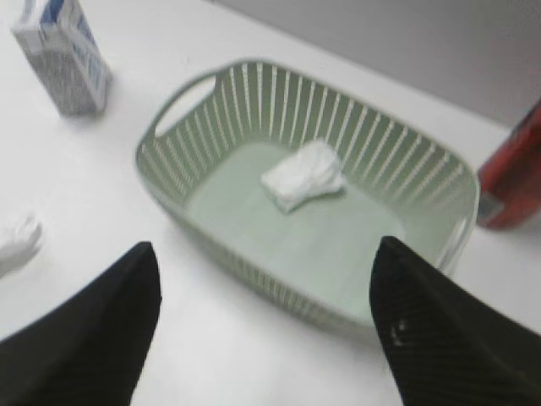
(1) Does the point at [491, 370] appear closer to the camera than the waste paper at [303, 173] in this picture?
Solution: yes
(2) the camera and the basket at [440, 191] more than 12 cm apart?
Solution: yes
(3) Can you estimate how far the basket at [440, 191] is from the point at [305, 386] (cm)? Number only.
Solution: 16
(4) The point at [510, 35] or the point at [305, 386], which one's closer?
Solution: point at [305, 386]
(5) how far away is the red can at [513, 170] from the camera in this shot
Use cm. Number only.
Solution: 29
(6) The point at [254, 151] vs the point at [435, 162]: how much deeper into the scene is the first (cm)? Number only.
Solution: 7
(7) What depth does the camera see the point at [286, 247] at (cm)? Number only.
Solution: 32
